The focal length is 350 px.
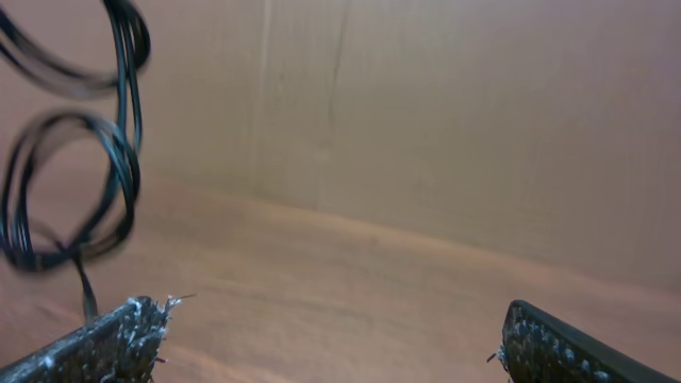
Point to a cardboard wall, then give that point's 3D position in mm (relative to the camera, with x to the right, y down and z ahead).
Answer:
(447, 117), at (182, -119, 570)

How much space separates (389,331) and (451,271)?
182 mm

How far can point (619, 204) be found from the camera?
54.6 centimetres

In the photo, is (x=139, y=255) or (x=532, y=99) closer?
(x=139, y=255)

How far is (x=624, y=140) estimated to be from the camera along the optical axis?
1.705ft

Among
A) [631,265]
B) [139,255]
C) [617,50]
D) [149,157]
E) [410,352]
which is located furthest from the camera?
[149,157]

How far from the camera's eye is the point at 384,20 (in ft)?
1.808

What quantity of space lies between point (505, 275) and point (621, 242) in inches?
8.38

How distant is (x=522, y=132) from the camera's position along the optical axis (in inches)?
21.63

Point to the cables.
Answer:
(131,169)

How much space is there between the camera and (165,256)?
0.459 m

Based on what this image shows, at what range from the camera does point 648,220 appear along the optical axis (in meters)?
0.543

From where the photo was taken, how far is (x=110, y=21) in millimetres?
667

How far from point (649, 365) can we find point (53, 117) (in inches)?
43.93

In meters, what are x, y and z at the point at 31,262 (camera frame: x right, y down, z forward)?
(-0.368, 0.087, 0.411)

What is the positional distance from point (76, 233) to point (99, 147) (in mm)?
350

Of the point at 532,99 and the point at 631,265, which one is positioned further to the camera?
the point at 631,265

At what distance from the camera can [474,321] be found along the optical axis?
419 millimetres

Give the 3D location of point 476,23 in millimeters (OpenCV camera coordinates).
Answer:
(211, -252, 521)
